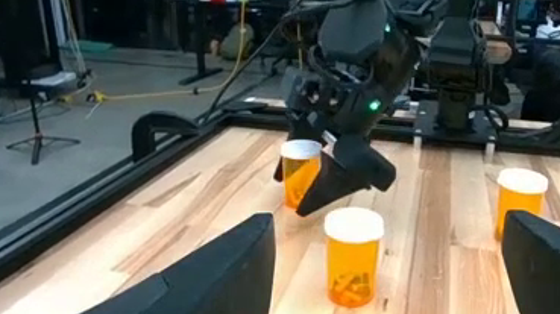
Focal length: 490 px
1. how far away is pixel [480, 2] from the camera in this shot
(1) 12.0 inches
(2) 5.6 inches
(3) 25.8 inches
3
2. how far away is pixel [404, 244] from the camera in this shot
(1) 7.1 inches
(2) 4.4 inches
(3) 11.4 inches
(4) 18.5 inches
4
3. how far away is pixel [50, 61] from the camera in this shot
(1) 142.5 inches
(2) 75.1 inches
1
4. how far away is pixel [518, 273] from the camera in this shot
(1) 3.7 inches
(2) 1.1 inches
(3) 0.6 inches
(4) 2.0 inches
1
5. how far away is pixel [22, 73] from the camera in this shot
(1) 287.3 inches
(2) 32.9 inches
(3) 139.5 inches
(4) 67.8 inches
3
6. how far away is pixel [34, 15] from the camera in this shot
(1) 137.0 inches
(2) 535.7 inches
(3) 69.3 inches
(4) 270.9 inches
1
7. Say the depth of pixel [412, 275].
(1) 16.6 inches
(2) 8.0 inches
1
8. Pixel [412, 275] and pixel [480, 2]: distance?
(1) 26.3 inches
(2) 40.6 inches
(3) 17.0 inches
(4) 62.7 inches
3
